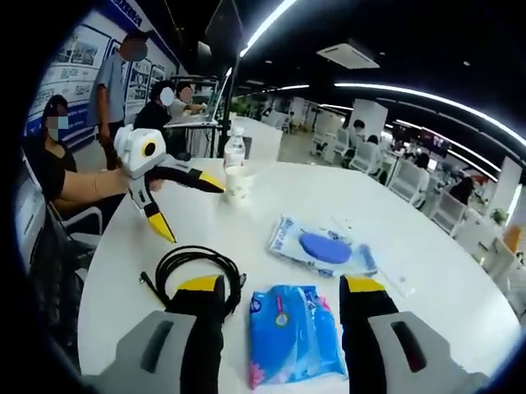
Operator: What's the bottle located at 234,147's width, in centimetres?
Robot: 5.5 centimeters
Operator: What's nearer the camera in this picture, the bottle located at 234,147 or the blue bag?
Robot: the blue bag
